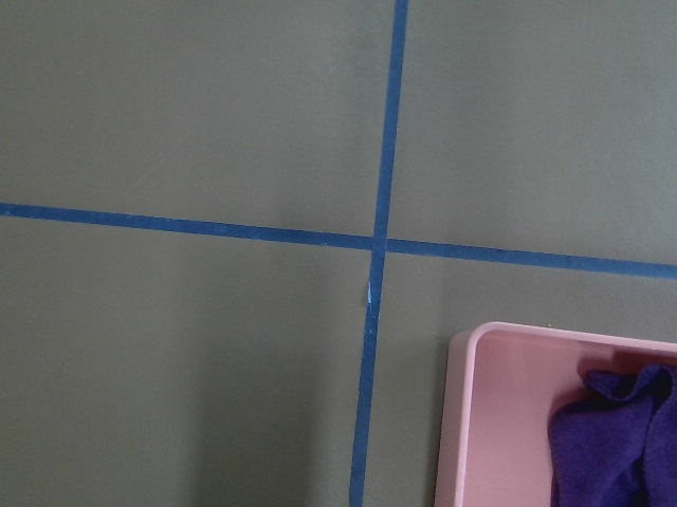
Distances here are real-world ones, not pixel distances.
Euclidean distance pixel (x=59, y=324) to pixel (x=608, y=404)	0.397 m
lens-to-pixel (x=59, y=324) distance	0.369 m
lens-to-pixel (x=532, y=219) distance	0.364 m
